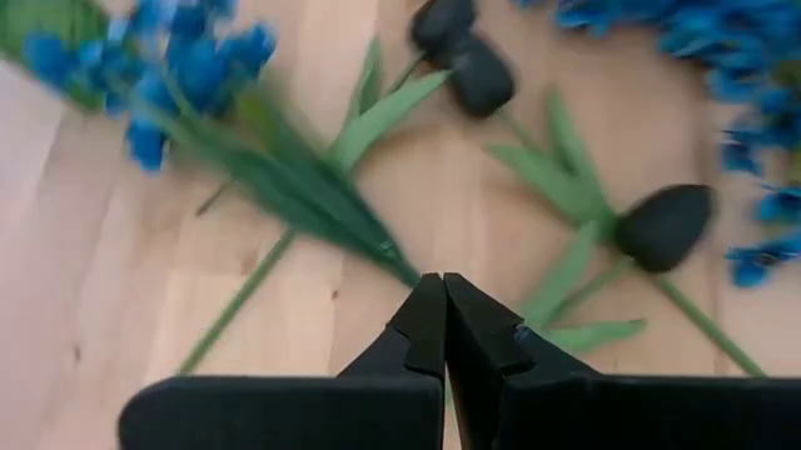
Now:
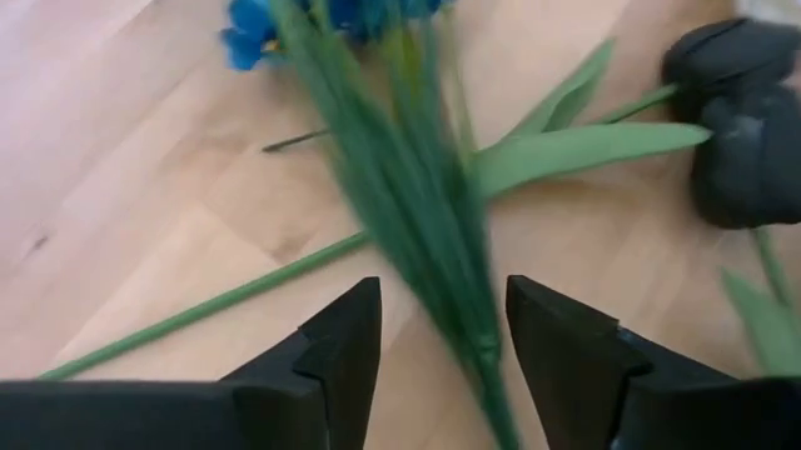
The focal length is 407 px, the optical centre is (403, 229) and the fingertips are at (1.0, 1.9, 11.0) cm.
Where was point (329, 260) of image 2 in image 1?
[279, 254]
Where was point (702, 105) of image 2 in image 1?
[439, 55]
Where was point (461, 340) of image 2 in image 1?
[371, 253]
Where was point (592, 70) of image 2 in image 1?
[373, 60]
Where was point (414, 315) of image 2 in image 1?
[343, 261]
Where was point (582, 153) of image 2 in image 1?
[388, 115]
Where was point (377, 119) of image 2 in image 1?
[260, 158]
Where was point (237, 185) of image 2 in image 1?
[191, 246]
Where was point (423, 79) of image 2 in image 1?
[273, 120]
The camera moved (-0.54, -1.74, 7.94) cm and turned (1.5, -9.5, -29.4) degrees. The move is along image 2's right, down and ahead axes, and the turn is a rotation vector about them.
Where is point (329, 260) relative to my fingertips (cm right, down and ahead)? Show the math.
Match in image 1: (279, 254)
Lens distortion: small
Without the rotation = (279, 254) rotated by (-1.5, 9.5, 29.4) degrees = (348, 218)
Disparity in y = 218 - 260 = -42 px
Pixels from centre = 218 - 229 = -11 px
Depth = (focal length × move down - pixels from centre × move ahead) / disparity = (407 × (-1.74) - (-11) × 7.94) / (-42) = (-708.18 - (-87.34)) / (-42) = -620.84 / (-42) = 14.8 cm
Right of the camera = (x - centre x) × depth / focal length = (329 - 403) × 14.8 / 407 = -2.7 cm
Down from the camera = (y - centre y) × depth / focal length = (260 - 229) × 14.8 / 407 = 1.1 cm
Offset = (right, down, depth) - fingertips = (-2.7, 1.1, 14.8) - (1.0, 1.9, 11.0) = (-3.7, -0.8, 3.8) cm
Between the fingers? no
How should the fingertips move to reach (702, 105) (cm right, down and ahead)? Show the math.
Match in image 1: (439, 55)
Lens distortion: small
Without the rotation = (439, 55) rotated by (-1.5, 9.5, 29.4) degrees = (587, 118)
Disparity in x = 587 - 702 = -115 px
Pixels from centre = 587 - 403 = 184 px
Depth = (focal length × move right - pixels from centre × move ahead) / disparity = (407 × (-0.54) - 184 × 7.94) / (-115) = (-219.78 - 1460.96) / (-115) = -1680.74 / (-115) = 14.6 cm
Right of the camera ≈ 10.9 cm
Down from the camera ≈ -4.5 cm
Offset = (right, down, depth) - fingertips = (10.9, -4.5, 14.6) - (1.0, 1.9, 11.0) = (9.9, -6.4, 3.6) cm
Between the fingers? no
